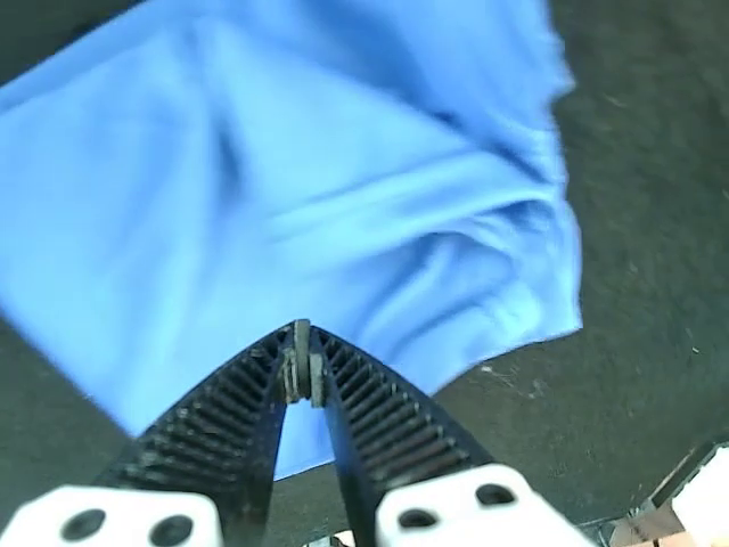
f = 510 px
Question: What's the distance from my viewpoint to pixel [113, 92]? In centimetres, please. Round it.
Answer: Roughly 18 cm.

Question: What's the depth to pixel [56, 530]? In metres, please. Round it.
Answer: I'd say 0.07 m.

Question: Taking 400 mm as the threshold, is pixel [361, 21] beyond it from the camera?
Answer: No.

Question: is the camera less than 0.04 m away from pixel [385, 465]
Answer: No.

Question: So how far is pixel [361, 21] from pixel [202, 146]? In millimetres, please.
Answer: About 71 mm.

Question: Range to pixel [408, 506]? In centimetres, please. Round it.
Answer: I'd say 7 cm.

